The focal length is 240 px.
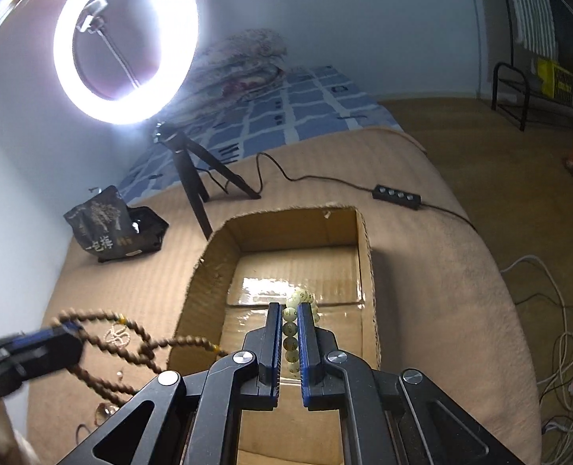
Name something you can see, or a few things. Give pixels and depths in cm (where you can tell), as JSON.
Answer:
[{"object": "cardboard box", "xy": [368, 261], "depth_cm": 20.5}, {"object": "pale green bead bracelet", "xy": [290, 332]}]

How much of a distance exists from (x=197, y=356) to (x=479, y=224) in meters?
0.839

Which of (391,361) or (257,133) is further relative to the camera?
(257,133)

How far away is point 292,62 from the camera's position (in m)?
1.221

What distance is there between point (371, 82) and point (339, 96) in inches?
33.50

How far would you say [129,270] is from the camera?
397mm

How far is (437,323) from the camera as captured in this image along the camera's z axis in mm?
199

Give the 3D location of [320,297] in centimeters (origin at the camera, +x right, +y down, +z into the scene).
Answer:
(3.6, 6.9, 25.2)

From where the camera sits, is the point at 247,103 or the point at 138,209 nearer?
the point at 138,209

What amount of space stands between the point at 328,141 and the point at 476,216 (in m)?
0.584

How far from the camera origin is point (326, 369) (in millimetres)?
75

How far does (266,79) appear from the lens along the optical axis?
0.906 metres

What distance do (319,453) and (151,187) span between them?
2.387ft

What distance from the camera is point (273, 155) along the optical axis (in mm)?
506

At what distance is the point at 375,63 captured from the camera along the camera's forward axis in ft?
3.921

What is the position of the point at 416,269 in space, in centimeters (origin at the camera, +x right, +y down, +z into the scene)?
(14.6, 4.0, 24.5)

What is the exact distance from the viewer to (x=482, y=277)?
0.695 feet
